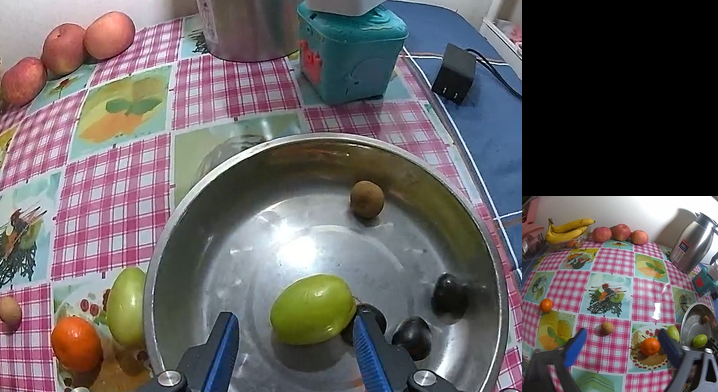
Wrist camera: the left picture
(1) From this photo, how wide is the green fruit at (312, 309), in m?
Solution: Approximately 0.050 m.
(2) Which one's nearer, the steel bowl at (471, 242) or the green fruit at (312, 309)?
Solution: The green fruit is closer to the camera.
